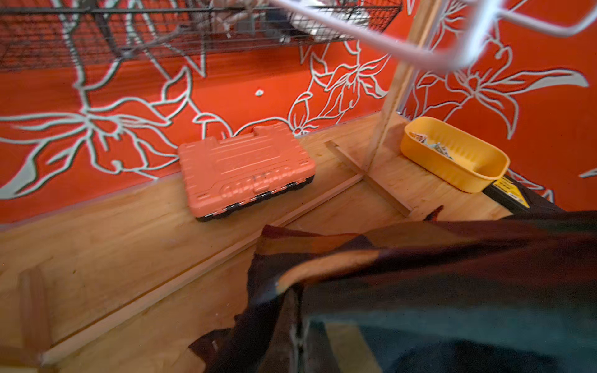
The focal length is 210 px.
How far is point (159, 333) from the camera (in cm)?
29.2
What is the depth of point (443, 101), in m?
0.727
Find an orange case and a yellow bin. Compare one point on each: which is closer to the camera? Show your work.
Orange case: pixel (235, 170), depth ≈ 43.4 cm
Yellow bin: pixel (479, 165), depth ≈ 59.1 cm
Comparison: 43.4 < 59.1
Closer: orange case
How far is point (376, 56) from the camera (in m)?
0.654
